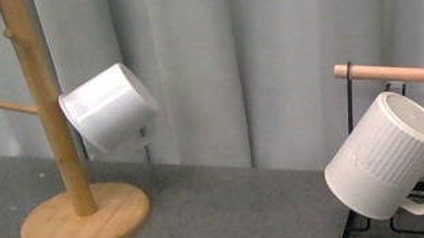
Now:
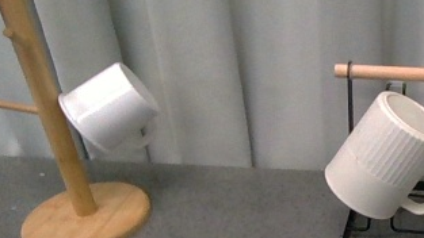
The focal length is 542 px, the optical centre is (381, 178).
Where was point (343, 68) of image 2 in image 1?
[342, 69]
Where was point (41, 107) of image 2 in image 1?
[41, 108]
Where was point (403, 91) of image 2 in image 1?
[402, 91]
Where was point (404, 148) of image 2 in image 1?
[403, 148]
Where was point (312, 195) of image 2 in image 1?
[311, 195]
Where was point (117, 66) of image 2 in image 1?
[117, 67]
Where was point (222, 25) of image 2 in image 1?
[222, 25]
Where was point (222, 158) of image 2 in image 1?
[222, 159]
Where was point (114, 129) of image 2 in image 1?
[114, 129]
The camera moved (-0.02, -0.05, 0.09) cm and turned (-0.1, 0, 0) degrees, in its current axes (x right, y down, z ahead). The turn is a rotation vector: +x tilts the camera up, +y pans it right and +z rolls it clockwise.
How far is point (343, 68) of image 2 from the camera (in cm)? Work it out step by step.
In image 1: (342, 69)
Lens distortion: small
With the camera's turn undone = (342, 69) rotated by (0.1, 0, 0) degrees = (342, 68)
Disparity in x = 342 - 343 = -1 px, too small to triangulate
Depth ≈ 52.0 cm
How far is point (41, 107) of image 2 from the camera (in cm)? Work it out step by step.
In image 1: (41, 108)
Lens distortion: too large to triangulate
Depth ≈ 51.8 cm
